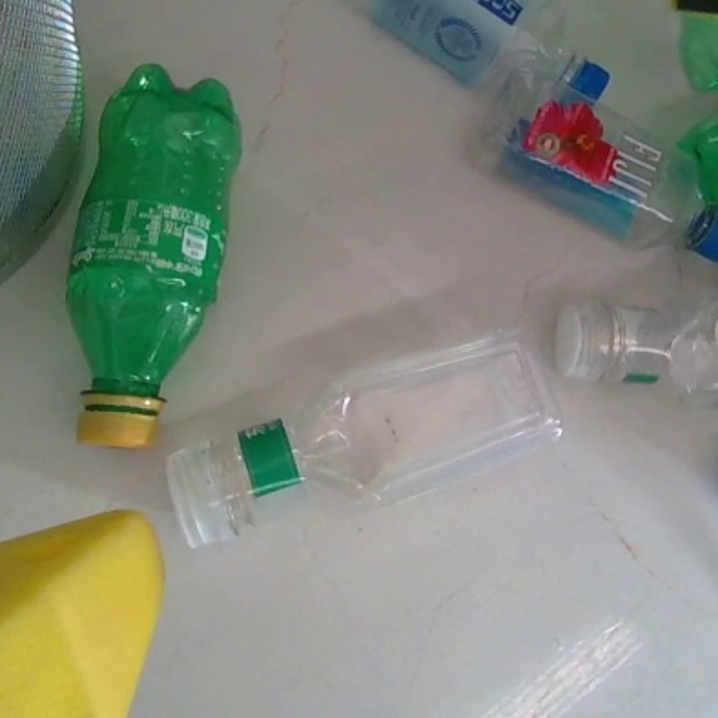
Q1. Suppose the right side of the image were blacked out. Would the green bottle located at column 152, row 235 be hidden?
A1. No.

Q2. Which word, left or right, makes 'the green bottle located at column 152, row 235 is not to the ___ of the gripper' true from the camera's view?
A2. Right.

